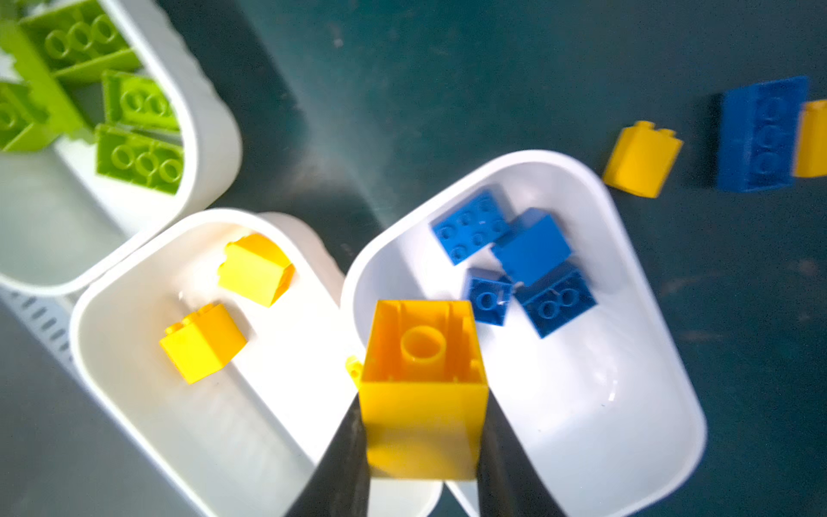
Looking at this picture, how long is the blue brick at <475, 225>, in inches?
1.8 in.
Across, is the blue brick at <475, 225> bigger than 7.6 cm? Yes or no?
No.
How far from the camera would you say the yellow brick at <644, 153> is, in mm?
196 mm.
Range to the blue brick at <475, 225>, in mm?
201 mm.
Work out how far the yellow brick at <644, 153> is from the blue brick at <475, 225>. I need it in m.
0.122 m.
